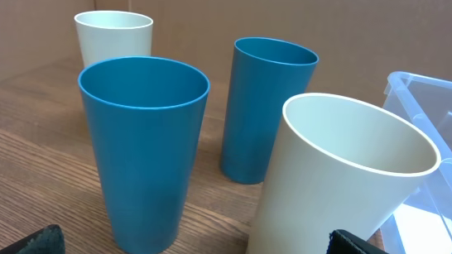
the blue cup @ x=145, y=92 up/down from approach axis (gripper frame): Up: 0.9 cm.
required lateral move for the blue cup @ x=145, y=92: Left.
the blue cup @ x=145, y=92 distance along gripper axis: 16.1 cm.
